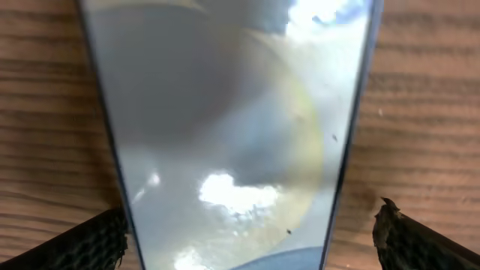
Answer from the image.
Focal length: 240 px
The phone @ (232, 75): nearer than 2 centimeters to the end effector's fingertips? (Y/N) N
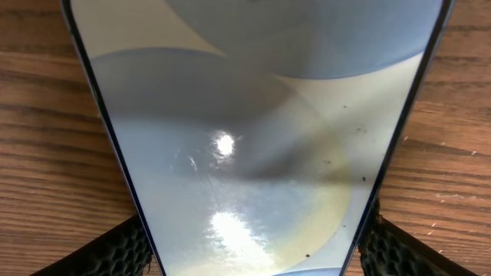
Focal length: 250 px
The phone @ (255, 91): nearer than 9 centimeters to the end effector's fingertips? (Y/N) Y
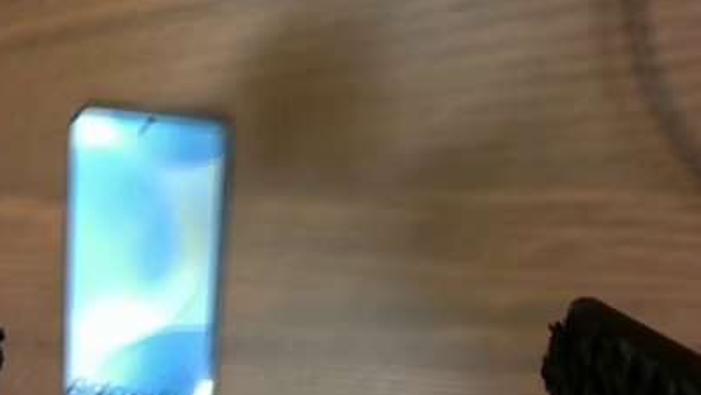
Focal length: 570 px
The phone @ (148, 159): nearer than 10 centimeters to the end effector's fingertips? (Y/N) N
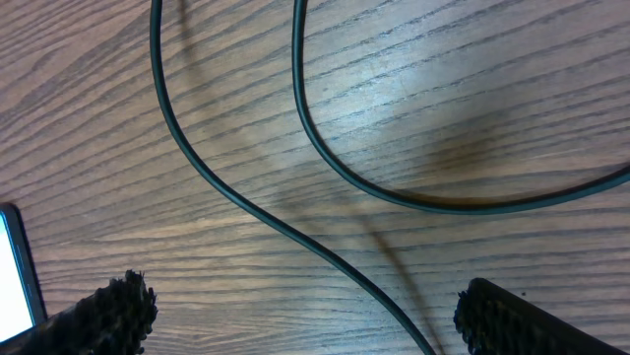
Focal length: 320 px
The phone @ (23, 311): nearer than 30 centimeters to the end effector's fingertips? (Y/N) Y
